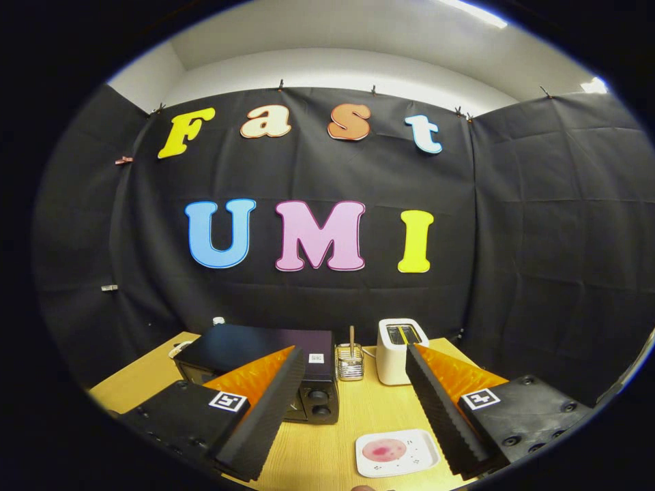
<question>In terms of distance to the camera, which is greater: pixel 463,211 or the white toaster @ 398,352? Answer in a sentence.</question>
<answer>Comparing how far pixel 463,211 and the white toaster @ 398,352 are from the camera, the farther is pixel 463,211.</answer>
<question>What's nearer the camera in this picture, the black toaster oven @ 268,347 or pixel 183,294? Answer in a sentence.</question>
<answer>Of the two, the black toaster oven @ 268,347 and pixel 183,294, the one nearest the camera is the black toaster oven @ 268,347.</answer>
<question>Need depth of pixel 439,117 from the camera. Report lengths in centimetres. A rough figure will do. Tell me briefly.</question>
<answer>Looking through the camera, pixel 439,117 is about 100 cm away.</answer>
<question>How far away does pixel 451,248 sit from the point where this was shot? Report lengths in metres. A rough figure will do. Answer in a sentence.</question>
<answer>Seen from the camera, pixel 451,248 lies at a depth of 0.97 m.</answer>
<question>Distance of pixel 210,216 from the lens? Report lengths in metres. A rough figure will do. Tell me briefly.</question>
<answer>Pixel 210,216 lies at roughly 0.89 m from the camera.</answer>
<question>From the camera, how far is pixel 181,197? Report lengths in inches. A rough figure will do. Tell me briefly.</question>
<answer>The camera is separated from pixel 181,197 by 35 in.</answer>
